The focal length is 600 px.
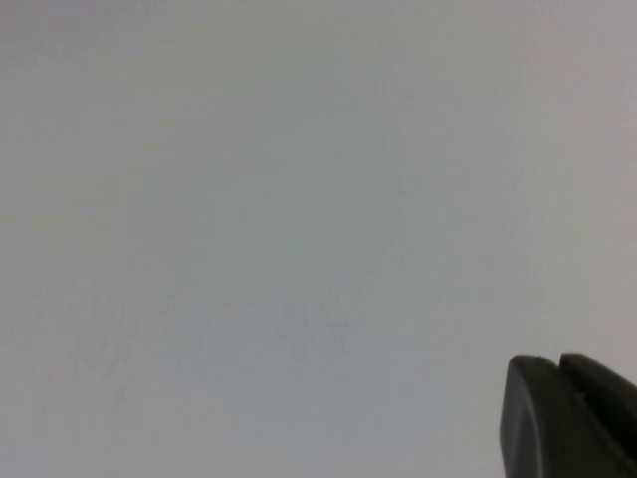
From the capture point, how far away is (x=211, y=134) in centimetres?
38.2

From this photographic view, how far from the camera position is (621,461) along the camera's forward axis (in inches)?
3.10

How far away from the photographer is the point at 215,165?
1.246 feet

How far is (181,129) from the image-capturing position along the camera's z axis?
0.38m

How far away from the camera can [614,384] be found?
0.10m

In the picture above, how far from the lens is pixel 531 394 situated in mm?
98

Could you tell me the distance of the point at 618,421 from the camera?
0.09 meters

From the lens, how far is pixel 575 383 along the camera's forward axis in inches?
3.95

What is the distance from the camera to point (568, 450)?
81 mm
